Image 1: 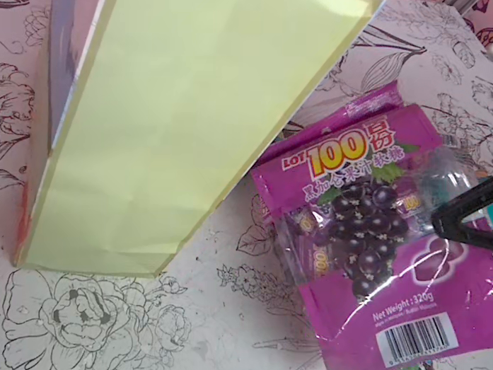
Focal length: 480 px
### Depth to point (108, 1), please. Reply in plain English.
That's 159 mm.

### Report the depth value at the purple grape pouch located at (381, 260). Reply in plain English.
Around 348 mm.

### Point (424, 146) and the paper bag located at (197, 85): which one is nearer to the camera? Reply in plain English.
The paper bag located at (197, 85), I think.

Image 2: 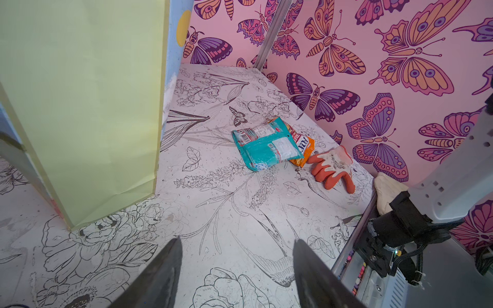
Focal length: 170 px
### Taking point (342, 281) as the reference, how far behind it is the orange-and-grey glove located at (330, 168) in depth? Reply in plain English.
Just about 182 mm.

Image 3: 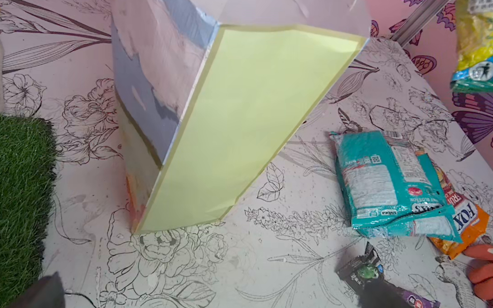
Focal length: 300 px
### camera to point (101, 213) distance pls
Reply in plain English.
Somewhere near 332 mm.

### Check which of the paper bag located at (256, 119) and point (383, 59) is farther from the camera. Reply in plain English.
Point (383, 59) is deeper.

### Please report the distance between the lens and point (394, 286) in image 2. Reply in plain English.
I'd estimate 354 mm.

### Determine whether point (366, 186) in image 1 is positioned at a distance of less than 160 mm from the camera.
No.

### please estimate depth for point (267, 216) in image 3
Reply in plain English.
Roughly 427 mm.

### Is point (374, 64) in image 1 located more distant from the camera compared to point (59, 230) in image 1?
Yes.

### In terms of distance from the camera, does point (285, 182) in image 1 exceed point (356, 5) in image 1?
Yes.

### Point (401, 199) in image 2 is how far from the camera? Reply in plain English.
372 mm or so.

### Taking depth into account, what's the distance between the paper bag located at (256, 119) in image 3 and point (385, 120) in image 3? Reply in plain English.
About 520 mm.

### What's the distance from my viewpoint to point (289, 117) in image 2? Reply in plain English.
672 mm or so.

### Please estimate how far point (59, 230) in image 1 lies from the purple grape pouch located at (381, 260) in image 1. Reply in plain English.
About 215 mm.

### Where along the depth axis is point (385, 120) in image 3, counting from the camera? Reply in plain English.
Its depth is about 671 mm.

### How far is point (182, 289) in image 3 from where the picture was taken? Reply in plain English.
335 mm.

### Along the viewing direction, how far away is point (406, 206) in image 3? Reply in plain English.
Approximately 467 mm.

